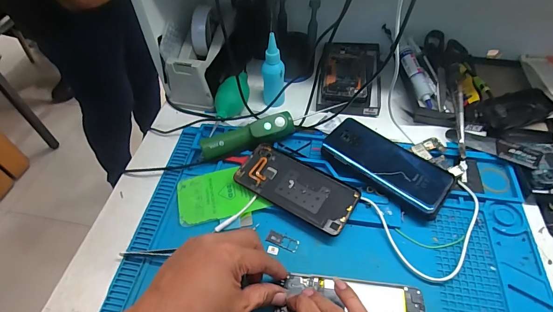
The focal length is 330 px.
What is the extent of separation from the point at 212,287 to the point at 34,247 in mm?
1323

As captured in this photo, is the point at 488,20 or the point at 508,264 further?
the point at 488,20

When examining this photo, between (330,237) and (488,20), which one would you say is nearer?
(330,237)

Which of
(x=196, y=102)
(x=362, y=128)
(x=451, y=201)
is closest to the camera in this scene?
(x=451, y=201)

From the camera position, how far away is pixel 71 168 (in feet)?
4.624

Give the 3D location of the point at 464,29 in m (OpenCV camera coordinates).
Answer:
(0.331, -0.223, 0.575)

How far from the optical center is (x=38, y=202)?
1340mm

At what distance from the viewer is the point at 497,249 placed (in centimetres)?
38.6

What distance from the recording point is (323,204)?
16.35 inches

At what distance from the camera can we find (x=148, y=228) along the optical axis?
16.30 inches

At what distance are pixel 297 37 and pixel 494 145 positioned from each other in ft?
1.169

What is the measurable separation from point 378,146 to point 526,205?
0.656ft

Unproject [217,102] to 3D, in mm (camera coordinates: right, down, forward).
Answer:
(-92, -83, 514)

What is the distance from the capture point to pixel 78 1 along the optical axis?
0.660 meters

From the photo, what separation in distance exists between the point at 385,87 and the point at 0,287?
144.4cm

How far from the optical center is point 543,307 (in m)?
0.344

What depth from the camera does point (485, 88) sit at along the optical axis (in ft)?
1.698

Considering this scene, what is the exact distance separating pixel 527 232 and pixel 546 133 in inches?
7.70

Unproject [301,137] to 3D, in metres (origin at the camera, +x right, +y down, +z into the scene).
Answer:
(0.038, -0.028, 0.499)

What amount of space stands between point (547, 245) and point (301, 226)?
0.293 meters

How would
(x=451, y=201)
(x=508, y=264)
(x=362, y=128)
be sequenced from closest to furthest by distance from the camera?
(x=508, y=264) → (x=451, y=201) → (x=362, y=128)

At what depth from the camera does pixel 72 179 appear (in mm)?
1381

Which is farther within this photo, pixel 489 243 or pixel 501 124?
pixel 501 124
